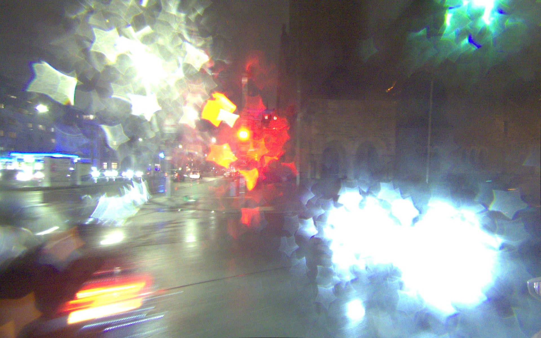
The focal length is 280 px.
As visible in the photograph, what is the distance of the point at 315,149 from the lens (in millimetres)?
21875

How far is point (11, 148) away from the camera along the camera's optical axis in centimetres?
6041

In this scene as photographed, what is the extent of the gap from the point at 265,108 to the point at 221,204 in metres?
4.49

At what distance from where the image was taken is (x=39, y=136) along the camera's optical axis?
6846 centimetres

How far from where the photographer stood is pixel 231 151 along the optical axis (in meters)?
70.6

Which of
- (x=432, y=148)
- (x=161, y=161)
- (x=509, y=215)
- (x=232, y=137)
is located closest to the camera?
(x=509, y=215)

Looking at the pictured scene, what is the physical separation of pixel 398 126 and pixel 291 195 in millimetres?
20452

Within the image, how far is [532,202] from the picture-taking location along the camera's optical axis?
4197 mm

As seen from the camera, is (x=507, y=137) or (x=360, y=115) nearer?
(x=360, y=115)

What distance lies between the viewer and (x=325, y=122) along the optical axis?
21.9 m

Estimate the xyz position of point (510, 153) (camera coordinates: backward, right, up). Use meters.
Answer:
(-32.19, 27.61, 1.96)

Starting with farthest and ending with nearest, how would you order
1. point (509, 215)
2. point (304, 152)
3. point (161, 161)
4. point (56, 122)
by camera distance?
point (56, 122) > point (304, 152) > point (161, 161) > point (509, 215)

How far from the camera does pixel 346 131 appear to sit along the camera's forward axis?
22.1 m

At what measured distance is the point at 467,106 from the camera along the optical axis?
99.7 ft

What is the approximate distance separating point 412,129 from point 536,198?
1132 inches

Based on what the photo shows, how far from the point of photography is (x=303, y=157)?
27.3m

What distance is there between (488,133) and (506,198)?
34.1 metres

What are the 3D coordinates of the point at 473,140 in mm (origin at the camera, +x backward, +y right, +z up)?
(-30565, 22159, 3201)

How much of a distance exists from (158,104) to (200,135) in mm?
2707

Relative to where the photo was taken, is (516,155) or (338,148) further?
(516,155)

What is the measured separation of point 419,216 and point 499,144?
123 ft

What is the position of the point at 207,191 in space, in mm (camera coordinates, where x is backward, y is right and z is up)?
(-17314, -4047, -1232)

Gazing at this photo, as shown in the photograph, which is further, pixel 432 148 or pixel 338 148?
pixel 432 148
